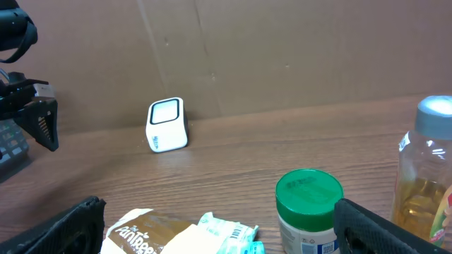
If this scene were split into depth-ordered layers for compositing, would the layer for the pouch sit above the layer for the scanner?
yes
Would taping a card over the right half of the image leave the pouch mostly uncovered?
yes
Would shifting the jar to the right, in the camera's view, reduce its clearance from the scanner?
no
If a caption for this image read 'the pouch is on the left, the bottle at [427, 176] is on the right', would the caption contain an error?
no
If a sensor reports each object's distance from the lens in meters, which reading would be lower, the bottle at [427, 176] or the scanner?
the bottle
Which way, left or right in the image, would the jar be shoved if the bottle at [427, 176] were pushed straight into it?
left
